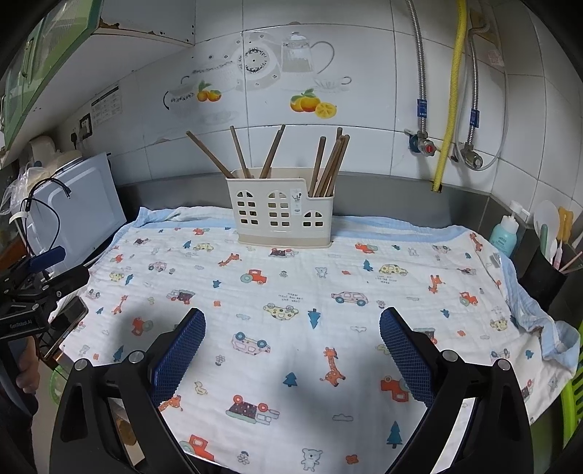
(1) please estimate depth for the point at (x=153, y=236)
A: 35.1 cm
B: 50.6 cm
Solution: B
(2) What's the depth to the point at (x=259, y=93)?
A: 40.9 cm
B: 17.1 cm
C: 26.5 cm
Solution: A
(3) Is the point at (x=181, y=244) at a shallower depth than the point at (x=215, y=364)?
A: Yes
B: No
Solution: B
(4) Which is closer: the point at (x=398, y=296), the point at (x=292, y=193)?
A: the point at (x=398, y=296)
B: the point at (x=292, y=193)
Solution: A
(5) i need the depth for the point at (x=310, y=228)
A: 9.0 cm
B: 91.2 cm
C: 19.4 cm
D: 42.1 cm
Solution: D
